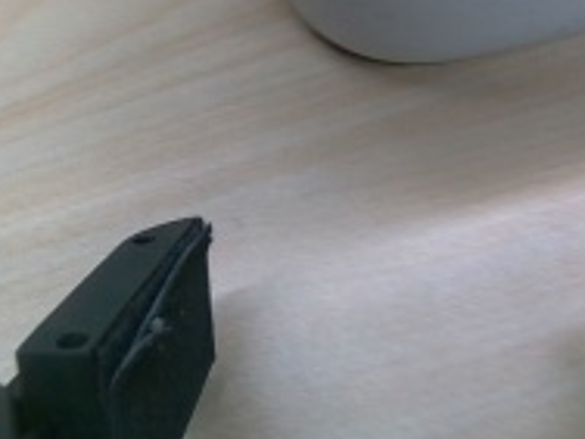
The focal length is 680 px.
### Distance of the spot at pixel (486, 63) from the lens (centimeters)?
Somewhere near 13.3 cm.

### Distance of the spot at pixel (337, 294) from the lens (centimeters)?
Somewhere near 11.7 cm.

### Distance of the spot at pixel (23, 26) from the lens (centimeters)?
Somewhere near 14.1 cm.

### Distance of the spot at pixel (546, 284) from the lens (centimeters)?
Somewhere near 11.5 cm.

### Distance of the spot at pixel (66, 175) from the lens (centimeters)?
Somewhere near 12.8 cm.

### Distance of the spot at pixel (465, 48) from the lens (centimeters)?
Somewhere near 12.5 cm.

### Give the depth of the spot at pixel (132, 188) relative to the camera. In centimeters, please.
It's about 12.7 cm away.

